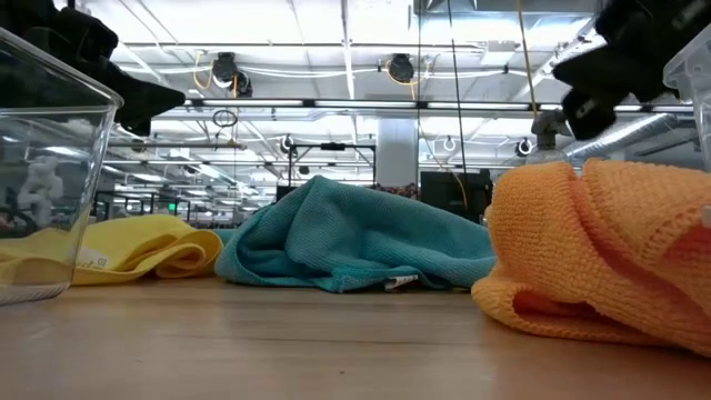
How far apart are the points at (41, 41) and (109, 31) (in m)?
0.122
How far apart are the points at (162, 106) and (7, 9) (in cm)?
17.8
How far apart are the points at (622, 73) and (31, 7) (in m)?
0.589
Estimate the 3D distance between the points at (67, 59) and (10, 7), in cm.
8.8
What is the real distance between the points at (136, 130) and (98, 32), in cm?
11.2
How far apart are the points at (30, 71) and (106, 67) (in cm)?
7.3
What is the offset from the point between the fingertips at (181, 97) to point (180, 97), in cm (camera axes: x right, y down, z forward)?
0.1, 0.1, -0.5
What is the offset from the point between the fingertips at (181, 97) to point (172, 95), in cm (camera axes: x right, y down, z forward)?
-0.6, 0.0, -0.7
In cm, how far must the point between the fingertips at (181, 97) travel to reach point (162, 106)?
2.2
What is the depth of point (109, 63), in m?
0.369
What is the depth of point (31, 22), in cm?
38.7
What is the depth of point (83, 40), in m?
0.377
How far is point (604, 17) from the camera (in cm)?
37.3
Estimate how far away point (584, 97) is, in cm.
41.5
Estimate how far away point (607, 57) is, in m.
0.321
